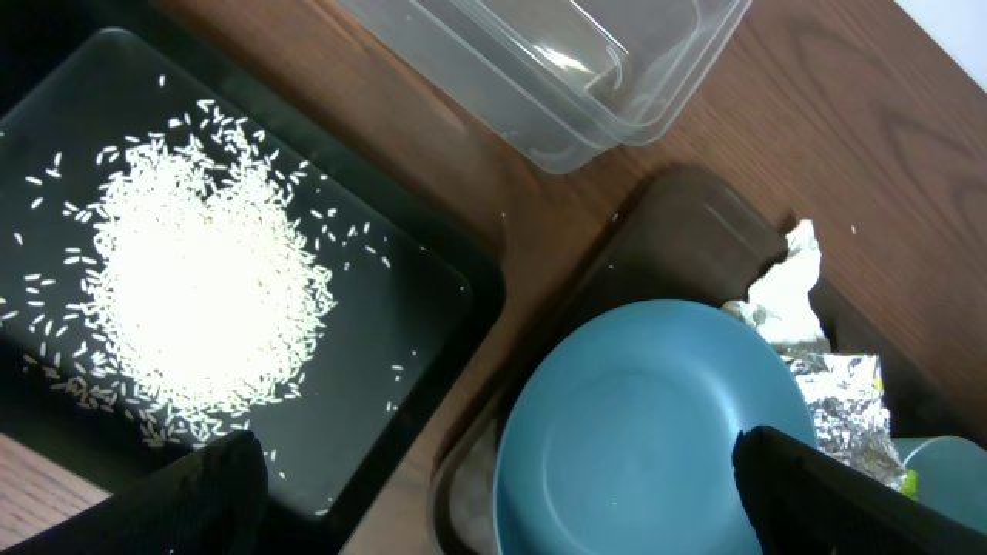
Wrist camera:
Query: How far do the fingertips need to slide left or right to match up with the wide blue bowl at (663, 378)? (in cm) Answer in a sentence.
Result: The side offset from the fingertips to the wide blue bowl at (663, 378) works out to 10.8 cm to the right.
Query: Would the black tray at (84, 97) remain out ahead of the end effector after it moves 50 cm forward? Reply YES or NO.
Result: NO
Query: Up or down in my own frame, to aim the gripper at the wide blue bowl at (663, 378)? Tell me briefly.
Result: The gripper should go down.
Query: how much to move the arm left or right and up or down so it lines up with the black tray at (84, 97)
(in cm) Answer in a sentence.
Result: The alignment correction needed for the black tray at (84, 97) in the end effector's frame is 21.3 cm to the left and 4.4 cm up.
